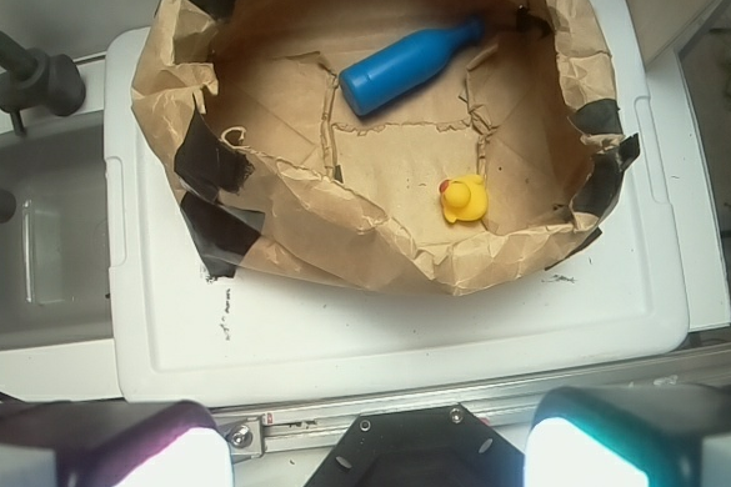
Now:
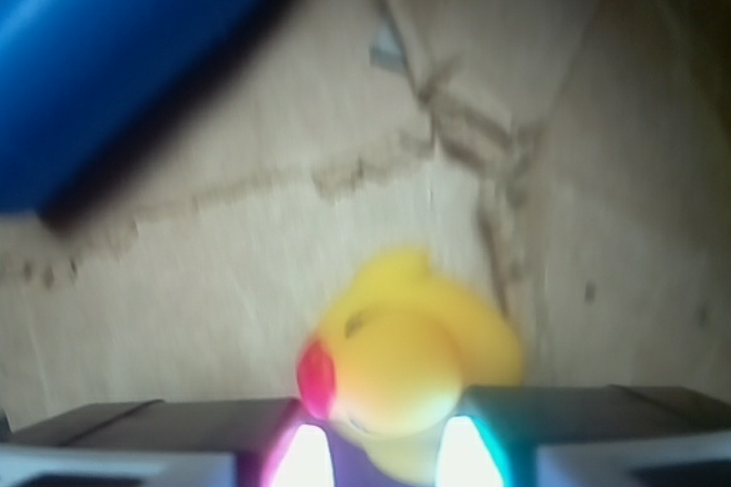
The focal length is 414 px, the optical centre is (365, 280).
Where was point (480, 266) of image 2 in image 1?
[474, 157]
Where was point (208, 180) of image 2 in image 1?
[408, 118]
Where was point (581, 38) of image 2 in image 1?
[516, 104]
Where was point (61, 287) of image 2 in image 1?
[361, 137]
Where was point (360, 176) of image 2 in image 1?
[449, 127]
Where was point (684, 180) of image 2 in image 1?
[531, 147]
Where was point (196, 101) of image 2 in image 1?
[408, 95]
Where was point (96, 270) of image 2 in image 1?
[372, 134]
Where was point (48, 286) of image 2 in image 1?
[357, 135]
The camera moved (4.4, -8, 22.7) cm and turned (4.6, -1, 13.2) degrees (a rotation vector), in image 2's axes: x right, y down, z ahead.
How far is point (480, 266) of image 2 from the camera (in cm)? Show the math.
Match in image 1: (474, 157)
Lens distortion: small
Without the rotation = (474, 157) rotated by (-4.6, 1, -13.2) degrees = (452, 170)
Parallax in y = 170 - 266 = -96 px
Pixels from centre = 170 - 280 = -110 px
Depth = (focal length · move down - pixels from centre · move ahead) / parallax = (414 · (-8) - (-110) · 22.7) / (-96) = (-3312 - (-2497)) / (-96) = -815 / (-96) = 8.5 cm
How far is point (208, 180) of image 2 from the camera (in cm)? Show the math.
Match in image 1: (408, 118)
Lens distortion: small
Without the rotation = (408, 118) rotated by (-4.6, 1, -13.2) degrees = (381, 149)
Parallax in x = 381 - 208 = 173 px
Pixels from centre = 381 - 365 = 16 px
Depth = (focal length · move right - pixels from centre · move ahead) / parallax = (414 · 4.4 - 16 · 22.7) / 173 = (1821.6 - 363.2) / 173 = 1458.4 / 173 = 8.4 cm
